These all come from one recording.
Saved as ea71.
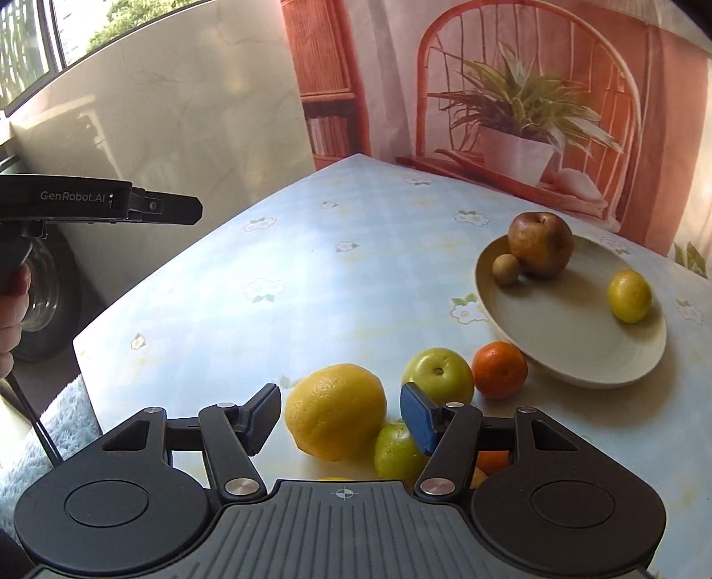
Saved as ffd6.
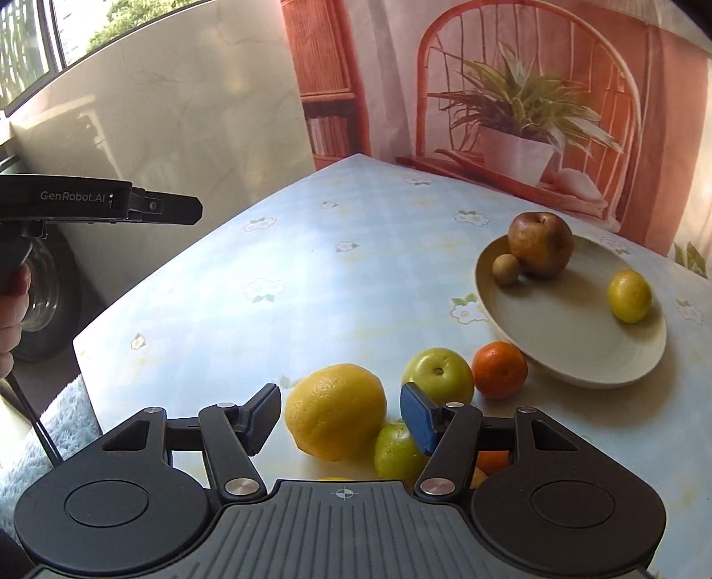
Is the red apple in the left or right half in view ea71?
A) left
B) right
B) right

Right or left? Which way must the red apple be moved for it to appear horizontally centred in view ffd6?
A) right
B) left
B) left

